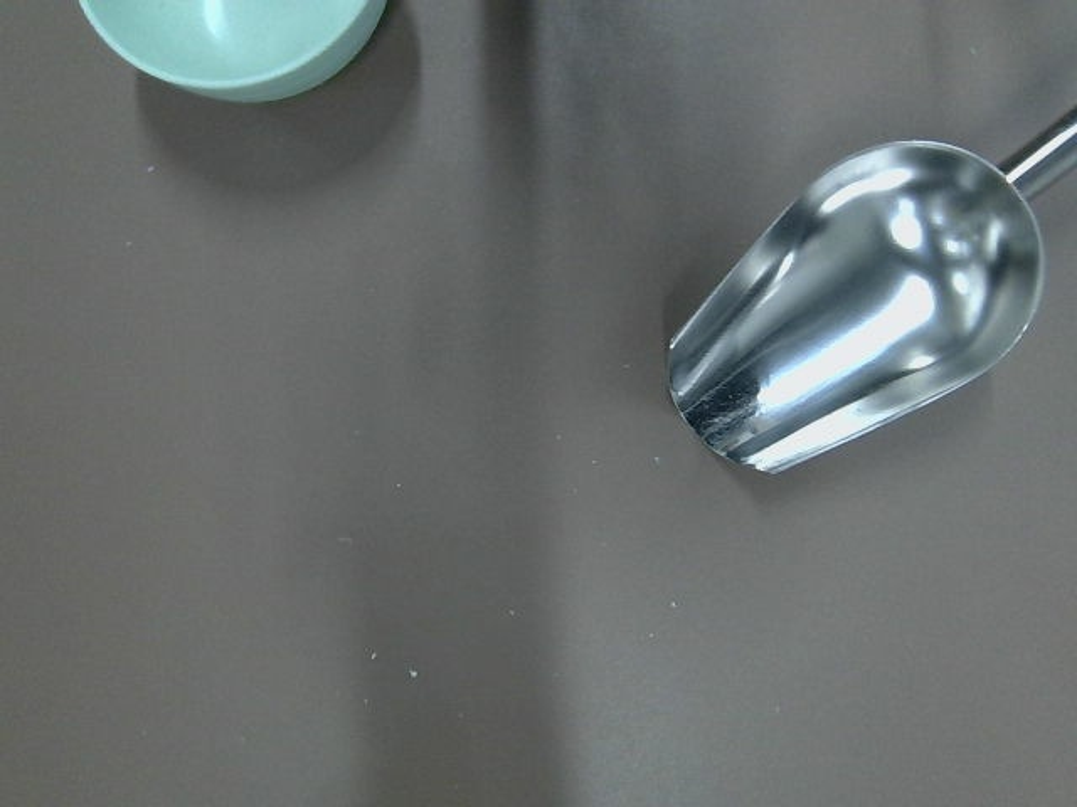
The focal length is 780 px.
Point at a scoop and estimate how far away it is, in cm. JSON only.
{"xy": [887, 290], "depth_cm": 31.5}
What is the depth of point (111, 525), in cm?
35.6
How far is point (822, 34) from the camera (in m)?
0.347
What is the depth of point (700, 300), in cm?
34.4
